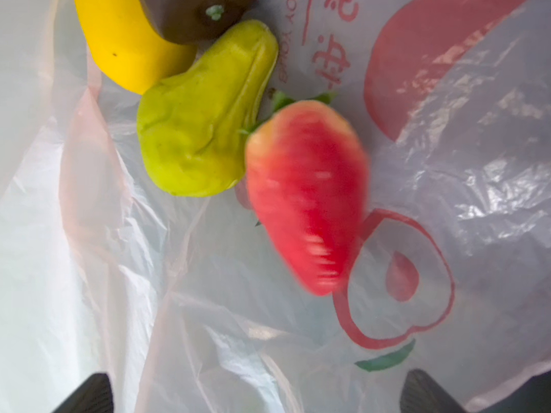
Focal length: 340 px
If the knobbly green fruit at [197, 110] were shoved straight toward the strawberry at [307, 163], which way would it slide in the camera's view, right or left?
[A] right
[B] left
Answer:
[A] right
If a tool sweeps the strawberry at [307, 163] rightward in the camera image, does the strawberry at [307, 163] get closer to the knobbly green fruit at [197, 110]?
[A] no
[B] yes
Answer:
[A] no
